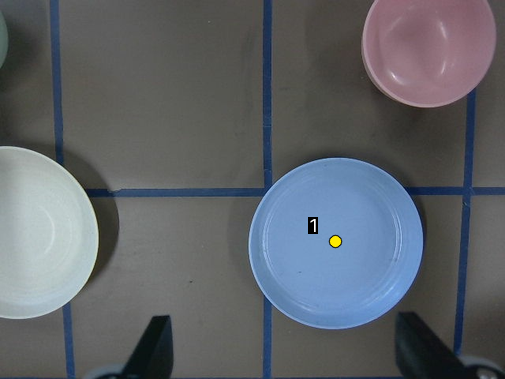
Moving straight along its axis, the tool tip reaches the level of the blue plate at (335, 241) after 27.8 centimeters.
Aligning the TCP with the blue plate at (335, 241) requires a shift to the right.
